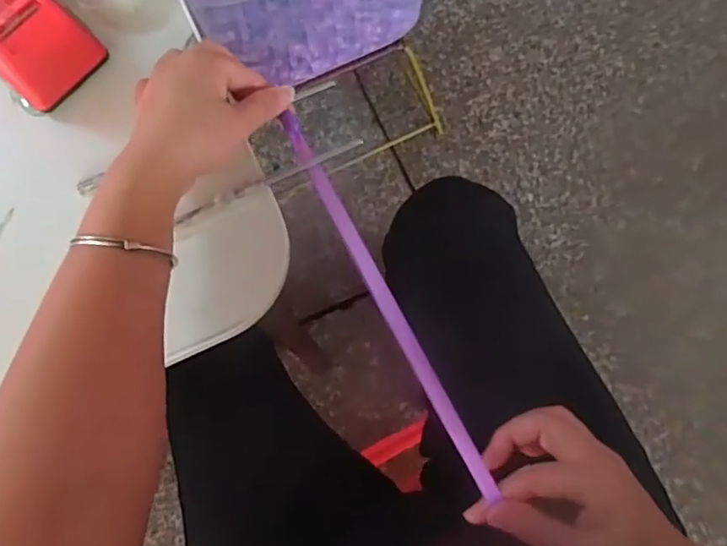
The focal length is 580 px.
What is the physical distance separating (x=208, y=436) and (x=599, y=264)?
85.3 centimetres

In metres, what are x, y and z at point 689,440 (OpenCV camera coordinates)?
(0.591, 0.304, 1.054)

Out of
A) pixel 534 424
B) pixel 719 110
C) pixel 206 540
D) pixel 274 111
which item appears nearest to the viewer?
pixel 534 424

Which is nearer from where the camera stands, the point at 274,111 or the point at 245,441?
the point at 274,111

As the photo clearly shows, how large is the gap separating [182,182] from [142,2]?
0.611 ft

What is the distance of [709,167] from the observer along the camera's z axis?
1.178 m

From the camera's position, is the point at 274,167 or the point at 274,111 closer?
the point at 274,111

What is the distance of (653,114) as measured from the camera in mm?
1204

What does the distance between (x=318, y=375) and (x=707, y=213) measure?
82.3 centimetres

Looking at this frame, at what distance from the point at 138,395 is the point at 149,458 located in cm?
3.0

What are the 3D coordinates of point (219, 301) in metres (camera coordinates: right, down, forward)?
(-0.089, 0.018, 0.360)

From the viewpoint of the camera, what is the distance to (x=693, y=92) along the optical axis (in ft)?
3.998

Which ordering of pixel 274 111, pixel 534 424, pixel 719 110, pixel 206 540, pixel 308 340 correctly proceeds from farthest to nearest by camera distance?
pixel 719 110
pixel 308 340
pixel 206 540
pixel 274 111
pixel 534 424

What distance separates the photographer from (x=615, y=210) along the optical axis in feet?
3.785

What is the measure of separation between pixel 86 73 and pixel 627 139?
1097mm

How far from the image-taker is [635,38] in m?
1.247

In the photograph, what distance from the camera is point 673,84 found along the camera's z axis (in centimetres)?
122.7

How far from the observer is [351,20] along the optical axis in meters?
0.759

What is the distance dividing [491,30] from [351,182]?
46.3 cm

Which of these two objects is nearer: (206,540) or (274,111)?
(274,111)

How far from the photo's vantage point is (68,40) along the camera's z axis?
364 mm

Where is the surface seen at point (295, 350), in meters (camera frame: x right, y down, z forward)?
(-0.127, 0.144, 1.081)

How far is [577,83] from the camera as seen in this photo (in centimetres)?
121.2
